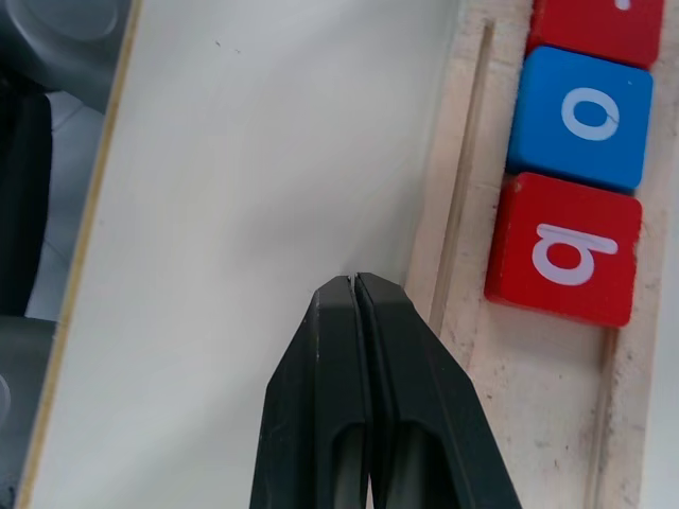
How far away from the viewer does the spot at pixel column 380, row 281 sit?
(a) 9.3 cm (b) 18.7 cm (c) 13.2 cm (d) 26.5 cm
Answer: (a) 9.3 cm
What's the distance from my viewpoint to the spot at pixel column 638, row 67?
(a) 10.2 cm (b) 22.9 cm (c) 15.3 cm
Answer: (a) 10.2 cm
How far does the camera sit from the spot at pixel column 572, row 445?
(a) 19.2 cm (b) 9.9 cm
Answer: (b) 9.9 cm
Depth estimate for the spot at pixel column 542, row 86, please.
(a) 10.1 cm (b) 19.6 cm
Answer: (a) 10.1 cm
